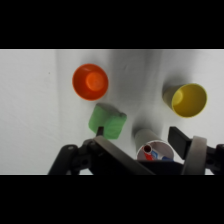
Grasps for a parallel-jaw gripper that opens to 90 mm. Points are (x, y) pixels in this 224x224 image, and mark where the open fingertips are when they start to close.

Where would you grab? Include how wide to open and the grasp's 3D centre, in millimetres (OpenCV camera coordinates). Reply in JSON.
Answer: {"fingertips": [[176, 116], [190, 81]], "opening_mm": 90, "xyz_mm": [175, -34, 298]}

